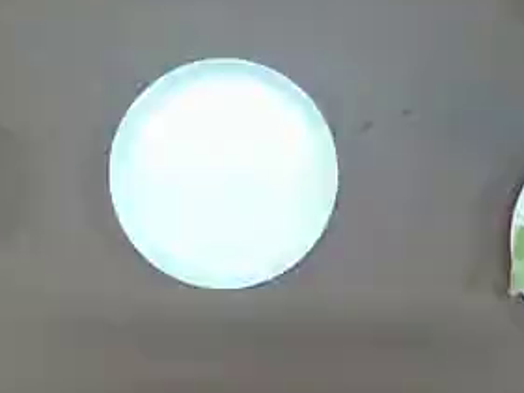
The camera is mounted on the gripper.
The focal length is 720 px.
To fit around the white plate near (x=220, y=166), the fingers should spread 18.5 cm.
